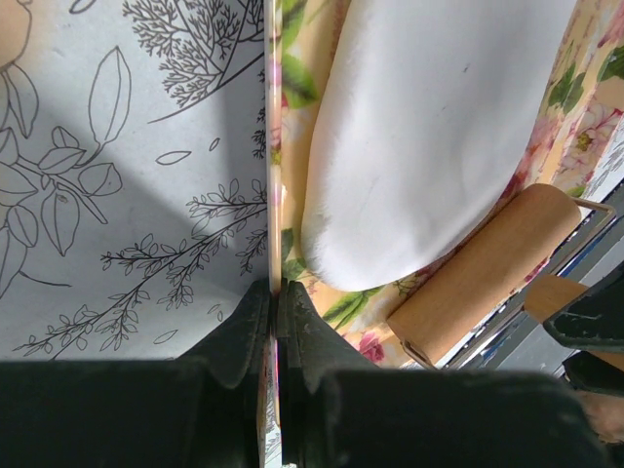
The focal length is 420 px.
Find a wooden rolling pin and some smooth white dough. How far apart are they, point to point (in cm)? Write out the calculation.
Wooden rolling pin: at (521, 236), depth ≈ 20.4 cm
Smooth white dough: at (441, 70), depth ≈ 12.3 cm
Offset across the image ≈ 8.5 cm
Depth offset = 20.4 - 12.3 = 8.1 cm
Distance = sqrt(offset across the image^2 + depth offset^2) = sqrt(8.5^2 + 8.1^2) = 11.7 cm
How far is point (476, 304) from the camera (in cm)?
20.1
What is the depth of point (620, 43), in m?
0.20
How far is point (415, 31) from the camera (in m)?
0.11
